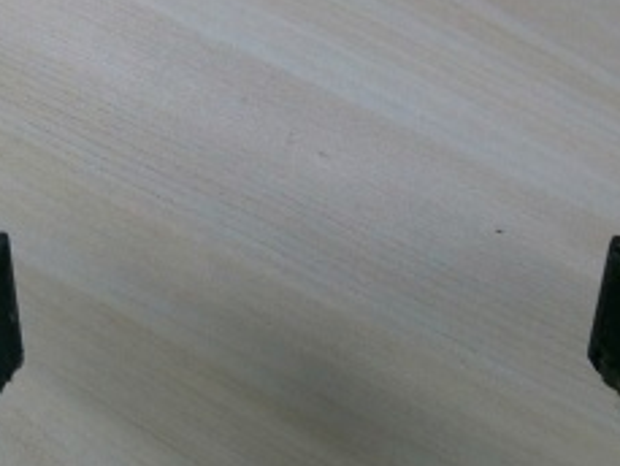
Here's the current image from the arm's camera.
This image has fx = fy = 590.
For this image, is point [475, 426] less than 38 centimeters away from the camera? yes
point [228, 36] further from lens than point [610, 356] yes
Find the distance between point [158, 199] and point [475, 426]. Measure in centimeters. approx. 10.2 centimeters
Please tell me the depth of point [158, 199] as seen from the camera. Measure in centimeters. approx. 15.9 centimeters
